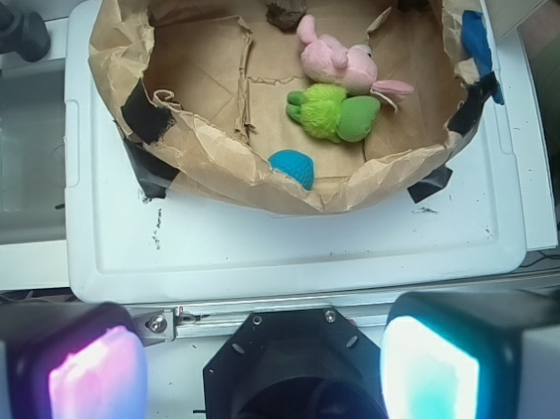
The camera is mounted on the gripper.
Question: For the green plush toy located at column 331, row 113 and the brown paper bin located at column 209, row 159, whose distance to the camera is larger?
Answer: The green plush toy

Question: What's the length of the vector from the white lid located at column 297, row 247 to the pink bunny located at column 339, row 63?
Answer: Around 6.0 in

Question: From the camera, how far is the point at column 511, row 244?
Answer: Around 11.6 in

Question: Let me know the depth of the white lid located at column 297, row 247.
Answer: Around 11.3 in

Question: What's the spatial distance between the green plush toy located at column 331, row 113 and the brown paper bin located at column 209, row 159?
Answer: Around 5.1 in

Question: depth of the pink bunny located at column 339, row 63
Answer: Around 9.9 in

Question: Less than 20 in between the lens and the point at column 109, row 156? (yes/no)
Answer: Yes

